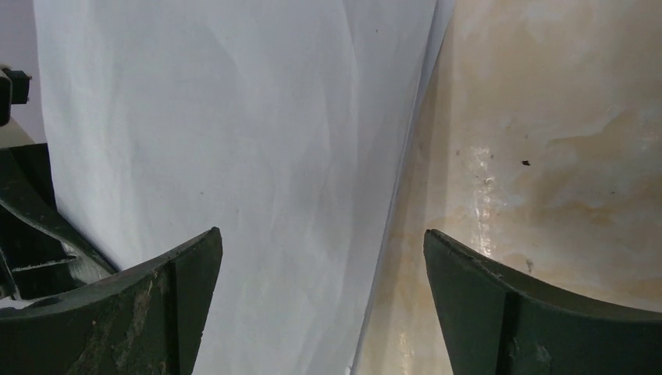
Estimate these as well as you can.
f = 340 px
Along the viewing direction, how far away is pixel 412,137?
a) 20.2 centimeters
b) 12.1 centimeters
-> a
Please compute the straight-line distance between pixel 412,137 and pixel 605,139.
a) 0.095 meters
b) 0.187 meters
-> a
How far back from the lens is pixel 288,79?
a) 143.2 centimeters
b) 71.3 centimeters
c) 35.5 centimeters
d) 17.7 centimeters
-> d
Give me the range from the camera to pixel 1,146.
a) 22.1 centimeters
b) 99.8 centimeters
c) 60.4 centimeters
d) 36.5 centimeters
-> a
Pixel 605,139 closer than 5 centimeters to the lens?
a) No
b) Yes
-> a
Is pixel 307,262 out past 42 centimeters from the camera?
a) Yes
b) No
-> b
